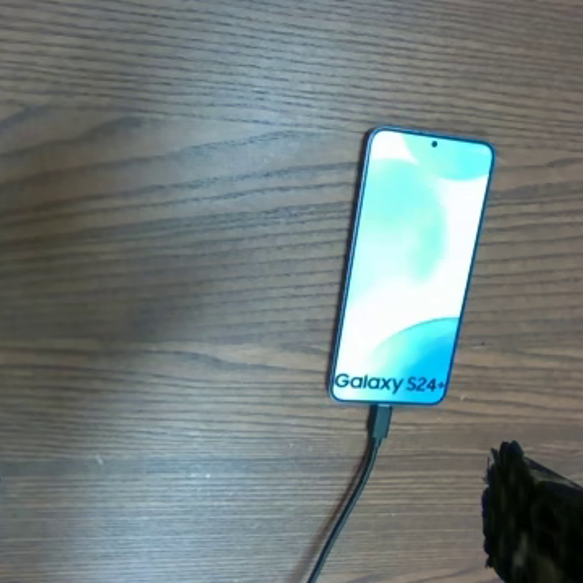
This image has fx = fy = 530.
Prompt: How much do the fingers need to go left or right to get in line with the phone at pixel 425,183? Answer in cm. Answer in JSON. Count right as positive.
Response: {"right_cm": 10.0}

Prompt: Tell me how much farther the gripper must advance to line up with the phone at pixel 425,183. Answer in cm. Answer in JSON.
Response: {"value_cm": 21.6}

